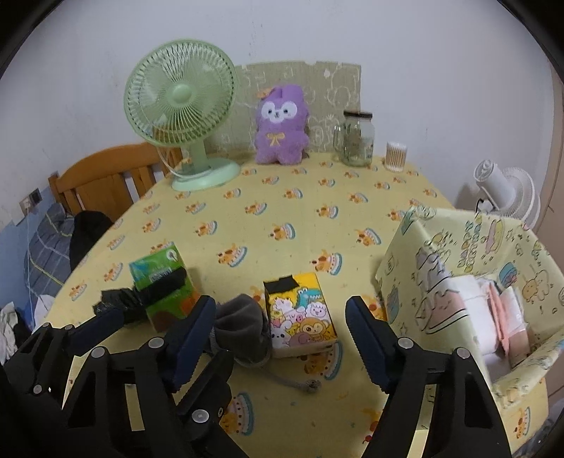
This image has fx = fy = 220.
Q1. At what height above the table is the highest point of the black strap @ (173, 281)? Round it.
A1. Its top is 0.05 meters up.

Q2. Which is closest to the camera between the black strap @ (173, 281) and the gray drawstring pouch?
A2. The closer one is the gray drawstring pouch.

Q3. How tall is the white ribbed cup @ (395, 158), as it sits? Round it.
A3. Its top is 0.07 meters up.

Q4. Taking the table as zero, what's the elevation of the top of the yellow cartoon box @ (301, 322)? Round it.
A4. It reaches 0.03 meters.

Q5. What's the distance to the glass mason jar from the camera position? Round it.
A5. About 0.45 meters from the camera.

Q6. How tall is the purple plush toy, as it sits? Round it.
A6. I'd say 0.19 meters.

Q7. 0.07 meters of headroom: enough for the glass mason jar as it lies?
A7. nope

